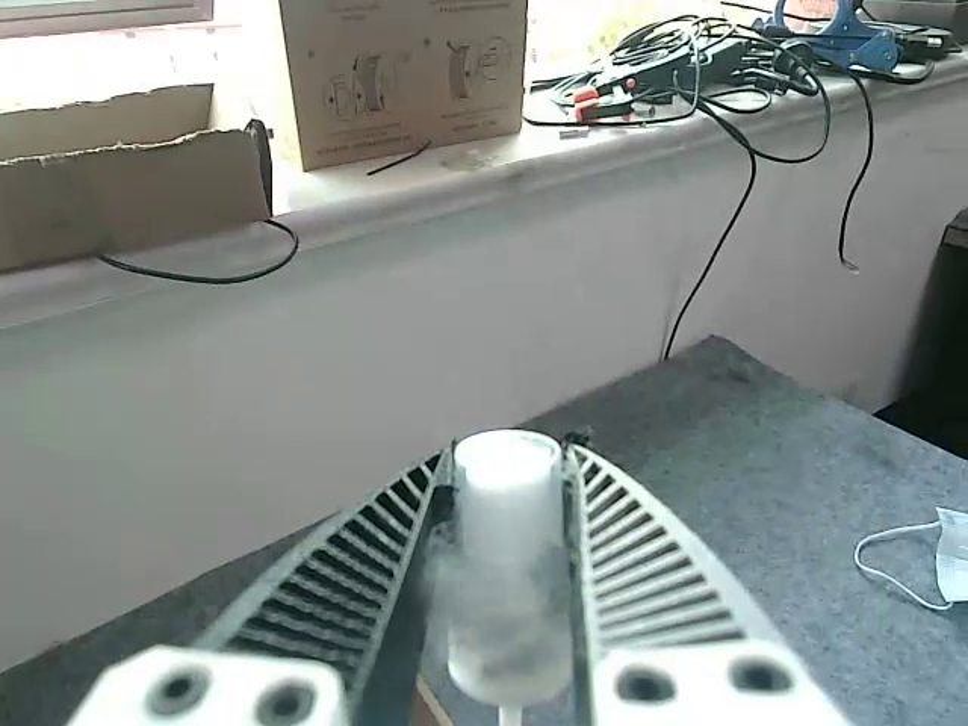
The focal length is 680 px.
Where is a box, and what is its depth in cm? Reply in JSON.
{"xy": [371, 79], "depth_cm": 47.9}
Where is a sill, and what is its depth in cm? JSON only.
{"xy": [330, 204], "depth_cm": 43.4}
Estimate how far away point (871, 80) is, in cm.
76.4
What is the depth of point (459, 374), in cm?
57.8
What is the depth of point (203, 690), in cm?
7.4
